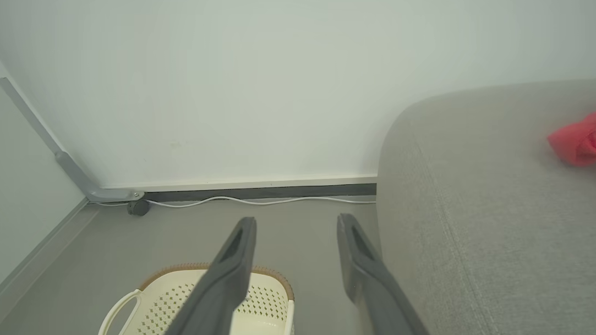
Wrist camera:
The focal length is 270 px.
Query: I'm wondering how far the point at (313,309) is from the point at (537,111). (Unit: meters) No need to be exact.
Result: Around 0.48 meters
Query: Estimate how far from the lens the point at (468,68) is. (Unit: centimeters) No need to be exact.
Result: Around 56 centimeters
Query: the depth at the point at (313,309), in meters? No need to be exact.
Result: Around 0.52 meters
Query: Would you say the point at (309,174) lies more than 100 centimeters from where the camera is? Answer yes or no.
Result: No
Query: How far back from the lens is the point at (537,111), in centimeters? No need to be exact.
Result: Around 34 centimeters
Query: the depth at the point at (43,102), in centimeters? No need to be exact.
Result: Around 71 centimeters
